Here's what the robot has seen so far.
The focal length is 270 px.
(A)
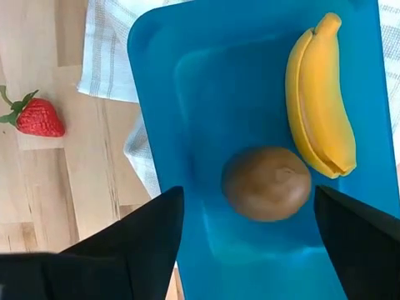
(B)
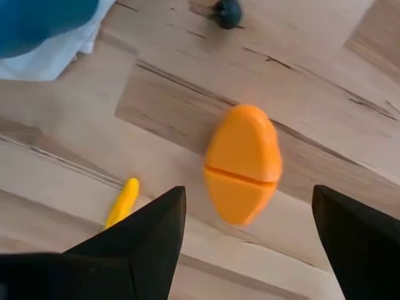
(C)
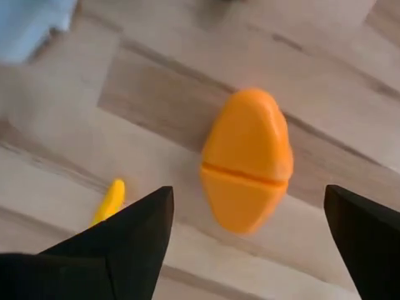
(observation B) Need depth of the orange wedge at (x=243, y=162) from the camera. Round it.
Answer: approximately 6 in
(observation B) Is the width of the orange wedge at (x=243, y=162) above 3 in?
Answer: no
